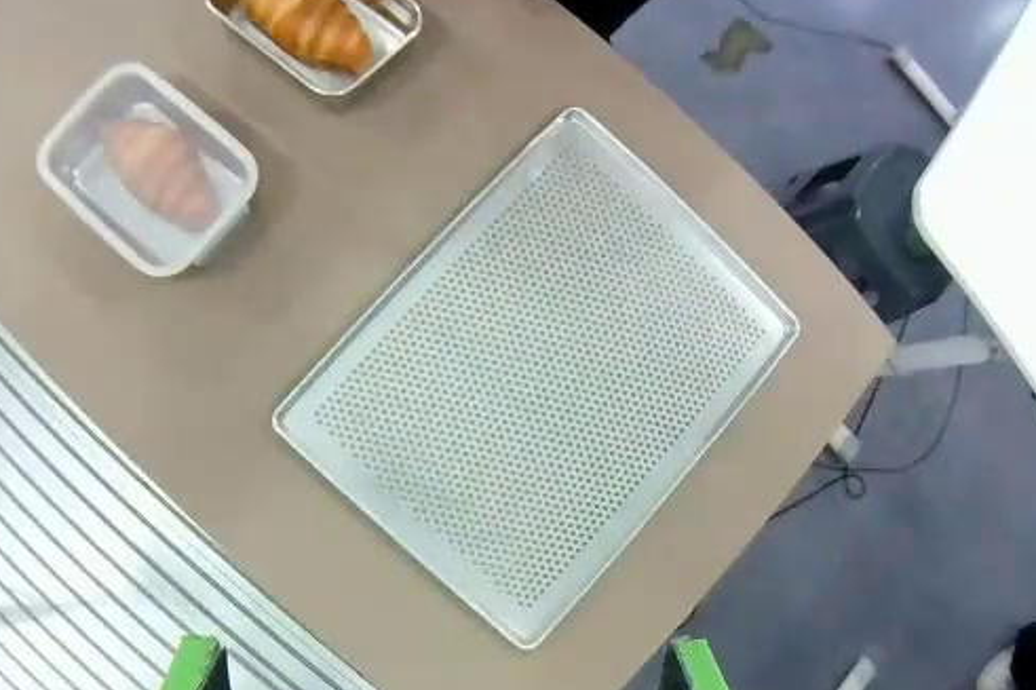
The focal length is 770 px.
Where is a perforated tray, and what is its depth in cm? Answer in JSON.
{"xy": [528, 393], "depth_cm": 66.7}
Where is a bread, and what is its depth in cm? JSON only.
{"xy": [157, 163], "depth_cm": 63.6}
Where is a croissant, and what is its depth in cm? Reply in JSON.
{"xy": [307, 20], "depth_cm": 60.8}
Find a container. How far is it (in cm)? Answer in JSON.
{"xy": [77, 167], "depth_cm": 62.5}
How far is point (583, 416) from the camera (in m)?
0.670
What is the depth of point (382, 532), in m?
0.660
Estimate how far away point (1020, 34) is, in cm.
72.1
